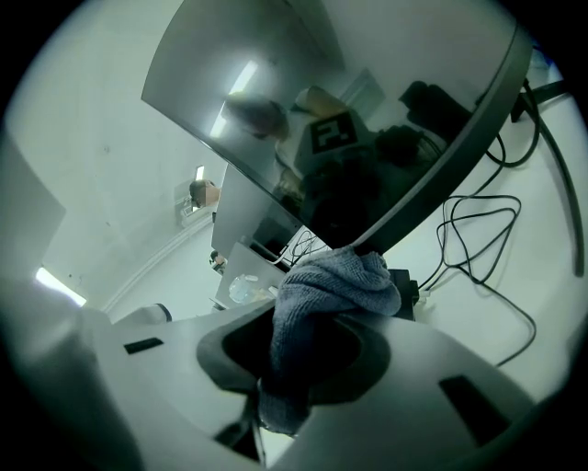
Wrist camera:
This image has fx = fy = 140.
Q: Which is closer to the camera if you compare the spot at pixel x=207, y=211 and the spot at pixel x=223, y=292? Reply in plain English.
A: The spot at pixel x=223, y=292 is nearer.
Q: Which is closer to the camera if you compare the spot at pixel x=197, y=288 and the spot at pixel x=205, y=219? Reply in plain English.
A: The spot at pixel x=197, y=288 is nearer.
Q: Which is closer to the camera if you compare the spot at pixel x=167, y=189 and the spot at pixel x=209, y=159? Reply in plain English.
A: The spot at pixel x=167, y=189 is nearer.
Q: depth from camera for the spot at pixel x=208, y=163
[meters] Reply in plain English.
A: That's 3.00 m.
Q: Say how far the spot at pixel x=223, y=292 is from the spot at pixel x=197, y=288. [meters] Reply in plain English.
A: Looks like 2.99 m.
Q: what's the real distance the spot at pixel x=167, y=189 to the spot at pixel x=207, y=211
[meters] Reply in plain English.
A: Best guess: 1.45 m.
